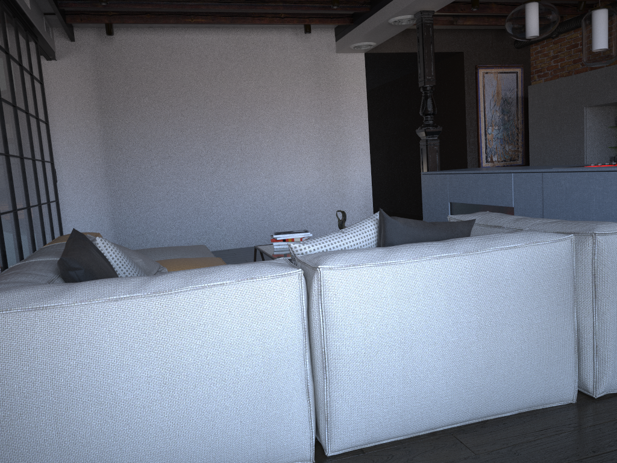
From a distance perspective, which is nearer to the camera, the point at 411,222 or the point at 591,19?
the point at 411,222

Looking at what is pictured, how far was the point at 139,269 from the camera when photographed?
253 centimetres

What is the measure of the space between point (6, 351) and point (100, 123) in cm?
533

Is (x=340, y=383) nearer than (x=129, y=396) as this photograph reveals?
No

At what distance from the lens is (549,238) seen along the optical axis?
198 cm

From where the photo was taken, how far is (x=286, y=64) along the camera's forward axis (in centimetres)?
682

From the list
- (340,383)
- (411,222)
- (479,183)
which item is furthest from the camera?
(479,183)

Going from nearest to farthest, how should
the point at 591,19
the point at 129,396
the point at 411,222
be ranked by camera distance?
1. the point at 129,396
2. the point at 411,222
3. the point at 591,19

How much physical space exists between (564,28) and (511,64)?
3.18 ft

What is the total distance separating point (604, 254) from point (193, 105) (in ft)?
17.9

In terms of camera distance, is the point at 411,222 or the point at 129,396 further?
the point at 411,222

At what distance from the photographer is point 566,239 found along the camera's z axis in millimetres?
1976

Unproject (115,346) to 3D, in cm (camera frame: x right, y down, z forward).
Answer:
(-55, 32, 153)

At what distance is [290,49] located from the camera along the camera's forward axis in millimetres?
6812

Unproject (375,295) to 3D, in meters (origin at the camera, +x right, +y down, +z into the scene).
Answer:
(0.22, 0.20, 1.75)

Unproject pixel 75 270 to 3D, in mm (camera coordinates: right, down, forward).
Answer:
(-875, 135, 2008)

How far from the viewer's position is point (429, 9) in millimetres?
5241

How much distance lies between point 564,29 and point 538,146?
1.51m

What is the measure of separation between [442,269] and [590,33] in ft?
7.51

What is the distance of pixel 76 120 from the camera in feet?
20.3

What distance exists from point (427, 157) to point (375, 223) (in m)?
3.40

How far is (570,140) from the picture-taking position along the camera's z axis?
632 cm

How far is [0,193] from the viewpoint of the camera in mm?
3324
